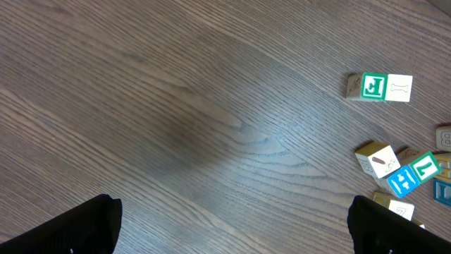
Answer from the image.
- In which direction and by how much should the end effector translate sideways to align with the letter cube at x=376, y=156 (centimetres)?
- 17.9 centimeters right
- fingertips to the letter cube at x=376, y=156, forward component along the gripper's pointing direction only (centimetres)?
- 15.7 centimeters
